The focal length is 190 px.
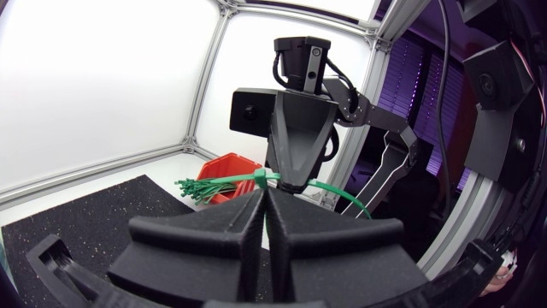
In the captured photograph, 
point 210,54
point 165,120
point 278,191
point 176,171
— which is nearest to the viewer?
point 278,191

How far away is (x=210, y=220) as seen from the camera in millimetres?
51

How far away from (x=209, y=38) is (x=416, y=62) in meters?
2.667

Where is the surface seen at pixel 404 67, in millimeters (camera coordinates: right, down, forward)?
(1898, -985, 2009)

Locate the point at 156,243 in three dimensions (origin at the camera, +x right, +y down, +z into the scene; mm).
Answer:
(-27, 26, 38)

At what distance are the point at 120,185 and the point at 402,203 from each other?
5.042 feet

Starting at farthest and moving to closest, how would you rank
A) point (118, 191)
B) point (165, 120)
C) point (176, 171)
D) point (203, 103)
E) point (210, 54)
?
point (203, 103) → point (210, 54) → point (165, 120) → point (176, 171) → point (118, 191)

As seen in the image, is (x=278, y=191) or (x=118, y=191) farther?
(x=118, y=191)

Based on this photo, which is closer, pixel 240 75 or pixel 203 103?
pixel 240 75

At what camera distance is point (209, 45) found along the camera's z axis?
84.4cm

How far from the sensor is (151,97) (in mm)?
659

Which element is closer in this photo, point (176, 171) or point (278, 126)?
point (278, 126)

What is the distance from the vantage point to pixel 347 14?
576mm

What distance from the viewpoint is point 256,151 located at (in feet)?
2.858

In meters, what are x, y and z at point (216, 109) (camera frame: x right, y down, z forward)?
(-0.235, -0.142, 0.904)

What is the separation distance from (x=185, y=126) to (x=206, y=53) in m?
0.379

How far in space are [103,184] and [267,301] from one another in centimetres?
58.6

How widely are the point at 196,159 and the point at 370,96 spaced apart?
0.823m

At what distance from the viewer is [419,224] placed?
0.972 metres

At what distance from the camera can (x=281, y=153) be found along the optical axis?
10.7 cm

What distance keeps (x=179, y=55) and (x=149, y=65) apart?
153 millimetres

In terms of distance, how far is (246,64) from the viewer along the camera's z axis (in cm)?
82.9

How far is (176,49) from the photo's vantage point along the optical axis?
2.226 feet
